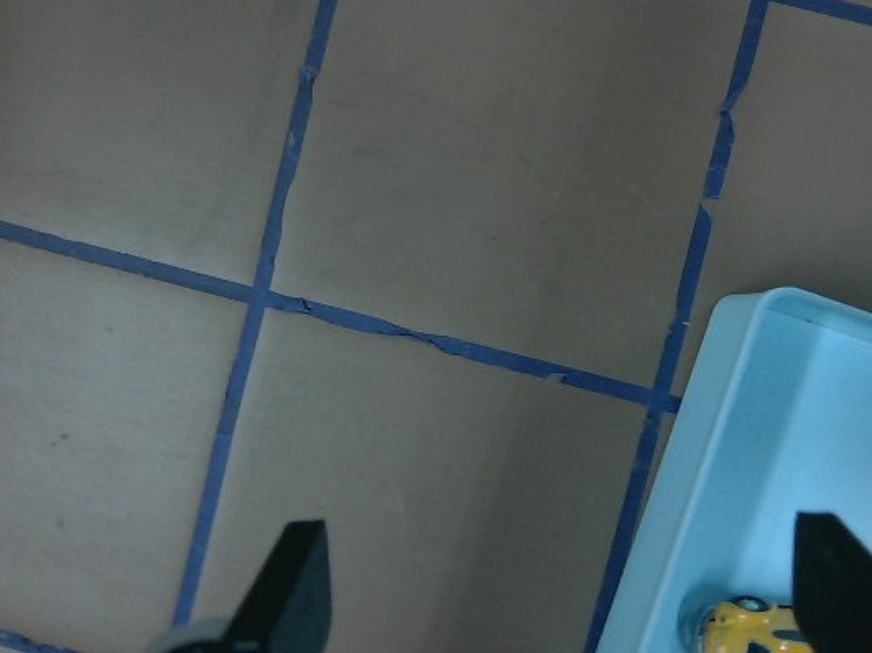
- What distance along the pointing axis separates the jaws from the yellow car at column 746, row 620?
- ~24.0 cm.
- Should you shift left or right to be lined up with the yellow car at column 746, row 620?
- Right.
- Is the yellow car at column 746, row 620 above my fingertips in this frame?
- No.
